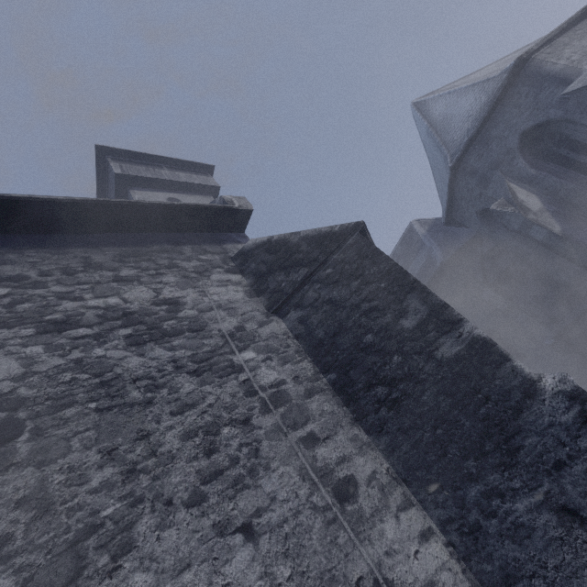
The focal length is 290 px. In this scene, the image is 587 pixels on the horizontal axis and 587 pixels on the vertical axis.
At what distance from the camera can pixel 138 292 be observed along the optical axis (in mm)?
3539

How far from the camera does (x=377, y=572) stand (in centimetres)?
218

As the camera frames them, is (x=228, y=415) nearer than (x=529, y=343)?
Yes

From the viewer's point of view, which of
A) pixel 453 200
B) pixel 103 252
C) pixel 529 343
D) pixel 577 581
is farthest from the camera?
pixel 529 343

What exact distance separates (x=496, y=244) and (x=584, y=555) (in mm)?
10375

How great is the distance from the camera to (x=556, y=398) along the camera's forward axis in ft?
8.12

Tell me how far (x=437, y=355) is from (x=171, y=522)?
266 centimetres

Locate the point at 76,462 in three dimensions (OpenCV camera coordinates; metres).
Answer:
(-1.55, 1.21, 2.09)

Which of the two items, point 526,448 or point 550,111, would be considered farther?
point 550,111

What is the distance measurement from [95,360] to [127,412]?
0.62m

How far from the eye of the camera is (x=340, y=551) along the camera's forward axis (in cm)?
220

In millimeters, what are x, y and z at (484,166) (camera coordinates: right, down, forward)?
(5737, -3811, 8805)

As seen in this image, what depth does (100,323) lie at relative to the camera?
9.95ft

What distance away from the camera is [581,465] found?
2.29 m

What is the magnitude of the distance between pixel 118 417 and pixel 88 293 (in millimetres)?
1596

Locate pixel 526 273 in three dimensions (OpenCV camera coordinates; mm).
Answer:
(7761, -658, 9797)

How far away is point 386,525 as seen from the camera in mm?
2451

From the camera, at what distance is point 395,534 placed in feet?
7.94

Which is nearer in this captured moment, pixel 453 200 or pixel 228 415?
pixel 228 415

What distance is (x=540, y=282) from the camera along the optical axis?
9.53 metres

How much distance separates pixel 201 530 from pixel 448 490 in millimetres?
2103

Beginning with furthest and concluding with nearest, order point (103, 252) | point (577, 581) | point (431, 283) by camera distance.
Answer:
point (431, 283)
point (103, 252)
point (577, 581)

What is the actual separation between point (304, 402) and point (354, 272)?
1.63 metres
